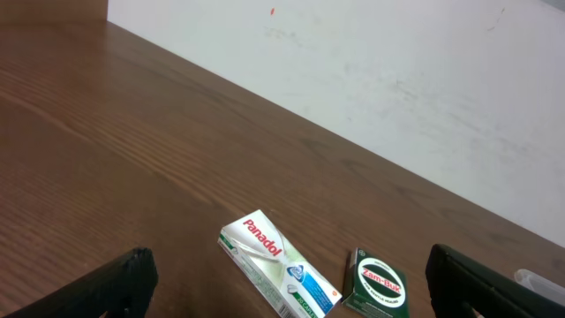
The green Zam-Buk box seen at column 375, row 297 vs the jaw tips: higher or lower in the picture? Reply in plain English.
In the picture, the green Zam-Buk box seen at column 375, row 297 appears lower than the jaw tips.
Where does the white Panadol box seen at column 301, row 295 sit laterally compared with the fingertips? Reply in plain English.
Lining my fingers up with the white Panadol box seen at column 301, row 295 takes a sideways move of 1.5 centimeters right.
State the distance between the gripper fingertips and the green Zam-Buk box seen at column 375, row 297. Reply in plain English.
The separation between the fingertips and the green Zam-Buk box seen at column 375, row 297 measures 22.8 centimeters.
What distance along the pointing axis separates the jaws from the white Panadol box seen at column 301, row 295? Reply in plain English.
Counting only the direction the gripper points, the white Panadol box seen at column 301, row 295 is ahead of the jaw tips by 9.8 centimeters.
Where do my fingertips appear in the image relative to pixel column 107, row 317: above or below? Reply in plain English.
The fingertips appear above pixel column 107, row 317 in the image.
